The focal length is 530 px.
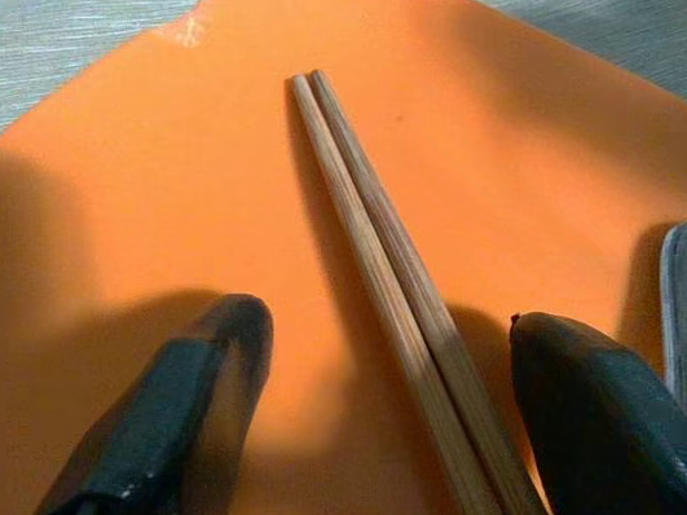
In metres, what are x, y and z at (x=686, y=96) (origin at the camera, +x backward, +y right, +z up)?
(-0.156, 0.102, 0.048)

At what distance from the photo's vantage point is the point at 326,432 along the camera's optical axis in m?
0.094

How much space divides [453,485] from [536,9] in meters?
0.157

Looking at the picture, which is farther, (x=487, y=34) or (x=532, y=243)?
(x=487, y=34)

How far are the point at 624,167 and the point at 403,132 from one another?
0.186 ft

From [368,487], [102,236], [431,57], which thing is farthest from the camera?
[431,57]

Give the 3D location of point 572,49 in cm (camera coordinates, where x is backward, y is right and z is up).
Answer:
(-15.8, 6.8, 6.2)

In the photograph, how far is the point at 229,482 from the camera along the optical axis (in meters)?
0.077

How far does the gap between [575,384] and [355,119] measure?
0.286 ft

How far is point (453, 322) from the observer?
0.102 meters

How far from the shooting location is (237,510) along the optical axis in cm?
8.6

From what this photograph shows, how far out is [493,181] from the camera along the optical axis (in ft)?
0.422

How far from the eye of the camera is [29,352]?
0.096m

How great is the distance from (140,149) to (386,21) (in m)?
0.079

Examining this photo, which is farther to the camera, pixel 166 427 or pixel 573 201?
pixel 573 201

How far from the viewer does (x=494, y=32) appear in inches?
6.10

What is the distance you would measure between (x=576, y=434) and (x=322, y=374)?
46mm

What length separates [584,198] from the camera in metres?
0.127

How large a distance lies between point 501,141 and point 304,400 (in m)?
0.084

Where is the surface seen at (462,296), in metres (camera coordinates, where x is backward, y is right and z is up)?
(-0.110, 0.025, -0.008)

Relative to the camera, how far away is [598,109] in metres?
0.145

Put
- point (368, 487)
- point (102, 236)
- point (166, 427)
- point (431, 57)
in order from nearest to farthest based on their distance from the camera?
point (166, 427) → point (368, 487) → point (102, 236) → point (431, 57)

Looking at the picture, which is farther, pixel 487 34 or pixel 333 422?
pixel 487 34
